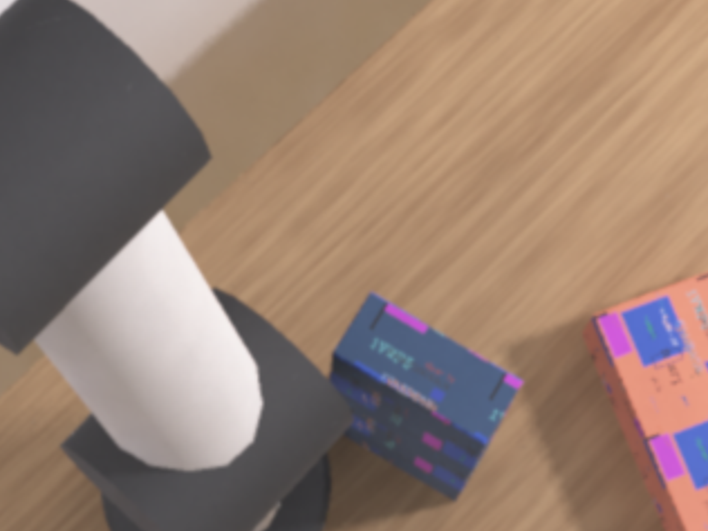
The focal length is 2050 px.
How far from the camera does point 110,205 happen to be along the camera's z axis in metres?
0.772

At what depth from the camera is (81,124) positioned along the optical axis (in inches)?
29.92

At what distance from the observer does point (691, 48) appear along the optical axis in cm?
126.7

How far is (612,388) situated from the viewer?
118.6 centimetres

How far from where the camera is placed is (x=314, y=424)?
0.987 m

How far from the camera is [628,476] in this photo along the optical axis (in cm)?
119.2

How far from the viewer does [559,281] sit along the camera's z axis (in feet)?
4.013

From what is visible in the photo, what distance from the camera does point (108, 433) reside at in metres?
0.970

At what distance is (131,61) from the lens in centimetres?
76.5
